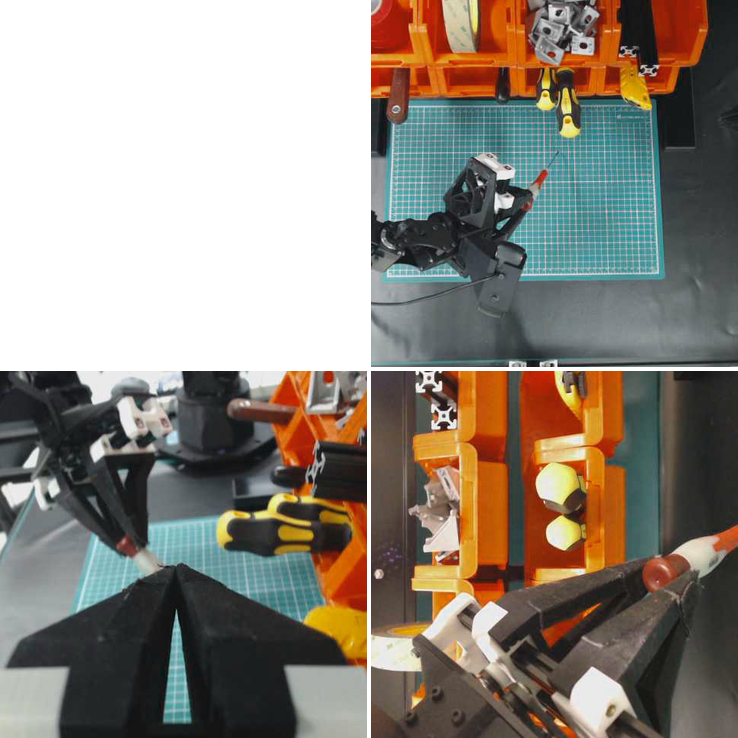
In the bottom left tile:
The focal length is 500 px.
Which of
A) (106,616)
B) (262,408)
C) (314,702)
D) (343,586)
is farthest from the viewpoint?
(262,408)

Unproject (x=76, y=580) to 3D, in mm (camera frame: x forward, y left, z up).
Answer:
(537, 117, -28)

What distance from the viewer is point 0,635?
485 millimetres

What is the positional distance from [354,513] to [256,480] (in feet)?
1.130

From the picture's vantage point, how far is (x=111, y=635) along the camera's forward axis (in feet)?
0.211

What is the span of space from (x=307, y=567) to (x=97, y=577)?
0.710 feet

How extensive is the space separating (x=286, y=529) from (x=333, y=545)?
0.121ft

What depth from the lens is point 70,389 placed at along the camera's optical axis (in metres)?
0.400

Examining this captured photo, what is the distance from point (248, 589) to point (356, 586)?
162 mm

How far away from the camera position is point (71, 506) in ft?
1.227

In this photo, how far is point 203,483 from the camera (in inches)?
26.41

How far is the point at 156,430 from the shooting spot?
358 mm

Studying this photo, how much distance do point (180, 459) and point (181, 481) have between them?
0.135 feet

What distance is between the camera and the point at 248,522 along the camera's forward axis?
0.360 metres

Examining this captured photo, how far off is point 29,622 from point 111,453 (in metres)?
0.223

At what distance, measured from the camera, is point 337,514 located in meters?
0.368

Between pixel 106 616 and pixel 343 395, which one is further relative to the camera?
pixel 343 395

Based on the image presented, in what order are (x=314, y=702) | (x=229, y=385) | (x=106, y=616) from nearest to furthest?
(x=314, y=702), (x=106, y=616), (x=229, y=385)

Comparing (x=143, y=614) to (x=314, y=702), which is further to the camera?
(x=143, y=614)

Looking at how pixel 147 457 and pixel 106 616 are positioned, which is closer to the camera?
pixel 106 616

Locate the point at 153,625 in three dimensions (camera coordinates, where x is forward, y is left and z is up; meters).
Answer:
(0.073, 0.004, -0.010)

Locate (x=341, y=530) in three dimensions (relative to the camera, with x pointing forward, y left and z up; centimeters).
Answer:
(35.8, -11.2, 1.7)

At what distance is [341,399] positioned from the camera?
0.370 meters
